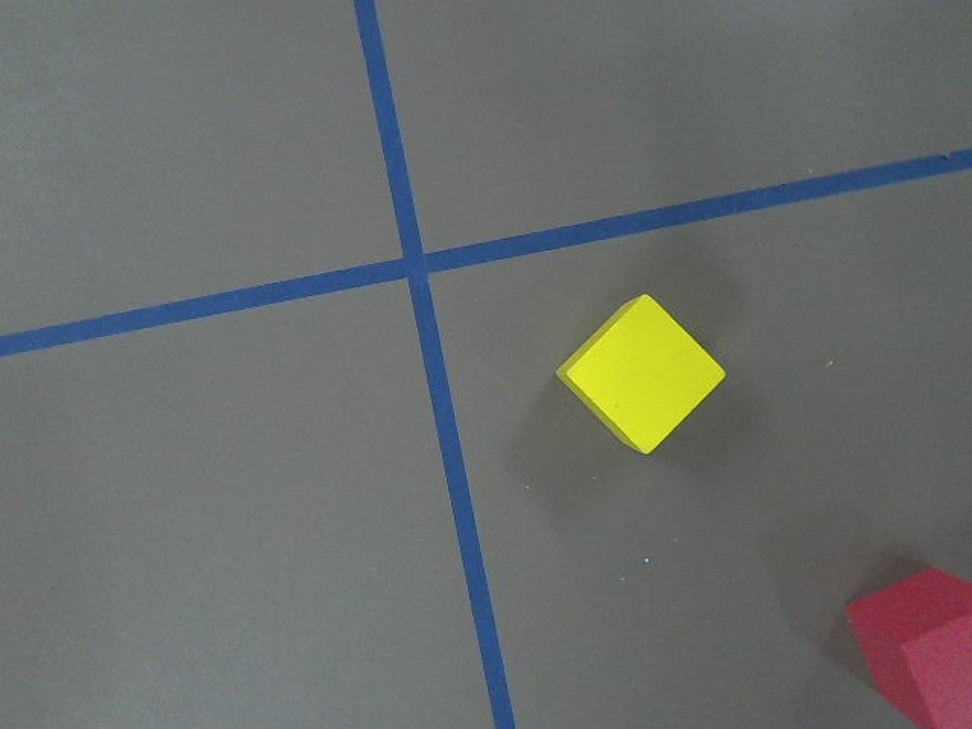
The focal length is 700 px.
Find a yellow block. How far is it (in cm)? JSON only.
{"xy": [640, 372], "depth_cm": 29.8}
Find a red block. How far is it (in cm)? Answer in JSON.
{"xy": [913, 626], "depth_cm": 31.0}
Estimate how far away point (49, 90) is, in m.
0.344
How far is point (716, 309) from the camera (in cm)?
34.8
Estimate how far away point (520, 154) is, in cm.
34.6
